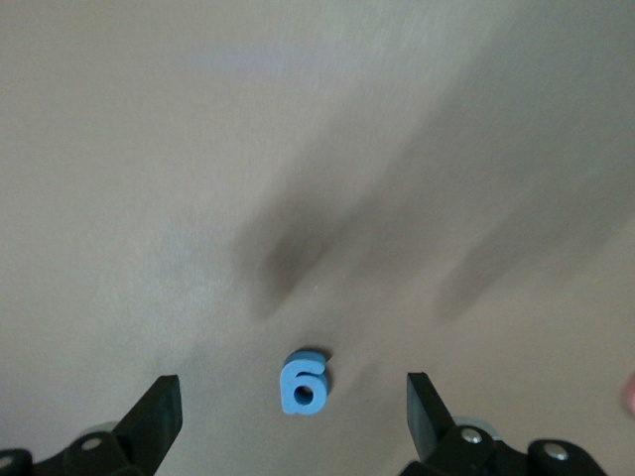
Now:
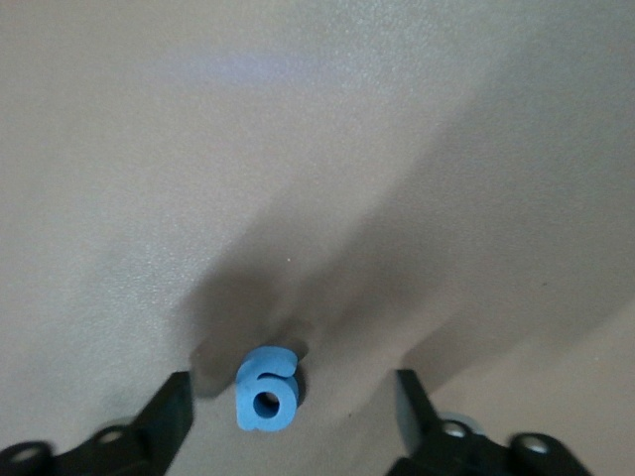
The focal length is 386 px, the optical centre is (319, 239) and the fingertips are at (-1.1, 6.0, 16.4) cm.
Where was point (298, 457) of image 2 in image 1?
[329, 432]
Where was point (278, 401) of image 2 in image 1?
[312, 392]
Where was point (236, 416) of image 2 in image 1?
[281, 404]
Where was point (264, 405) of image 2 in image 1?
[302, 395]
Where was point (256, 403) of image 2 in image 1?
[296, 394]
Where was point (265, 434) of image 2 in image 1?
[303, 417]
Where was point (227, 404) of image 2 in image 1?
[274, 394]
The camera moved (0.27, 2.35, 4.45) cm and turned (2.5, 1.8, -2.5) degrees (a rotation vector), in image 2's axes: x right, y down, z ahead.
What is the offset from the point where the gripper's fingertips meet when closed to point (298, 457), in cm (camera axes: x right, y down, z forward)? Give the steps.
Same point in image 1: (329, 432)
Lens distortion: small
Corrected for the turn = (329, 432) rotated by (-2.5, -1.8, 2.5) degrees = (308, 454)
Shift in x = 308 - 298 = 10 px
Pixels from centre = 308 - 319 = -11 px
Depth = (focal length * move right - pixels from centre * move ahead) / shift = (386 * 0.27 - (-11) * 4.45) / 10 = (104.22 - (-48.95)) / 10 = 153.17 / 10 = 15.3 cm
Right of the camera: about -0.9 cm
Down from the camera: about 8.8 cm
From the fingertips = (right, down, depth) - fingertips = (-0.9, 8.8, 15.3) - (-1.1, 6.0, 16.4) = (0.2, 2.8, -1.1) cm
Between the fingers? no
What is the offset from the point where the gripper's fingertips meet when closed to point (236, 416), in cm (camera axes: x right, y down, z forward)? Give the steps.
Same point in image 1: (281, 404)
Lens distortion: small
Corrected for the turn = (281, 404) rotated by (-2.5, -1.8, 2.5) degrees = (260, 423)
Shift in x = 260 - 236 = 24 px
Pixels from centre = 260 - 319 = -59 px
Depth = (focal length * move right - pixels from centre * move ahead) / shift = (386 * 0.27 - (-59) * 4.45) / 24 = (104.22 - (-262.55)) / 24 = 366.77 / 24 = 15.3 cm
Right of the camera = (x - centre x) * depth / focal length = (236 - 319) * 15.3 / 386 = -3.3 cm
Down from the camera = (y - centre y) * depth / focal length = (416 - 239) * 15.3 / 386 = 7.0 cm
From the fingertips = (right, down, depth) - fingertips = (-3.3, 7.0, 15.3) - (-1.1, 6.0, 16.4) = (-2.2, 1.0, -1.1) cm
Between the fingers? maybe
